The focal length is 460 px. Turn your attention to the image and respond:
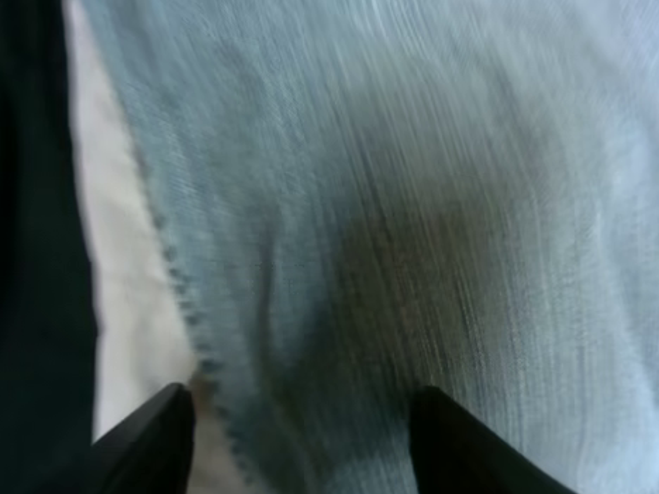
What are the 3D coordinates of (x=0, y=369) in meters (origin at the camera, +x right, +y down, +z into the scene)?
(-0.113, 0.042, 0.149)

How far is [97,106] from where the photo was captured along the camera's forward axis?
0.375 ft

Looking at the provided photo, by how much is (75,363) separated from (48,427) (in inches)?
0.97

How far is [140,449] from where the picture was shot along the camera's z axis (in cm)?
6.6

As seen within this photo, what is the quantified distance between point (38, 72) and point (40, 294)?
7.5 centimetres

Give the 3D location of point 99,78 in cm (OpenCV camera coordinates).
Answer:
(-6.0, -4.4, 11.4)

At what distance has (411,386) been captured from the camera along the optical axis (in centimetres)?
10.4

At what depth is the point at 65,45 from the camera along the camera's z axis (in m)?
0.146

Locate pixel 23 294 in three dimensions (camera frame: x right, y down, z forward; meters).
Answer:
(-0.105, 0.016, 0.149)

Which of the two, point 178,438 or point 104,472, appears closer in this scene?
point 104,472

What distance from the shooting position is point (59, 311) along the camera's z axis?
5.84 inches

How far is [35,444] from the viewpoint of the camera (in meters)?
0.150

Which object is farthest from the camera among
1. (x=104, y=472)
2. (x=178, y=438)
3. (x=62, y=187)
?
(x=62, y=187)

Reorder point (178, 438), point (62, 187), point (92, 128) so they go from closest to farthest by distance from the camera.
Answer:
point (178, 438)
point (92, 128)
point (62, 187)

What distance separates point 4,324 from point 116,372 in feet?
0.234

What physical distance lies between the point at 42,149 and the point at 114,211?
0.195 ft

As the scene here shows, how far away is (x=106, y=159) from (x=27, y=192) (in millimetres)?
56

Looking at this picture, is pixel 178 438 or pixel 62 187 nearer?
pixel 178 438

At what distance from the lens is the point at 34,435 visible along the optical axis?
5.91 inches

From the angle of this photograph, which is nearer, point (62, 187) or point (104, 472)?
point (104, 472)

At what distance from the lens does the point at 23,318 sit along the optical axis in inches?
5.87

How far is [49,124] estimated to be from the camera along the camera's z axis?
14.6cm
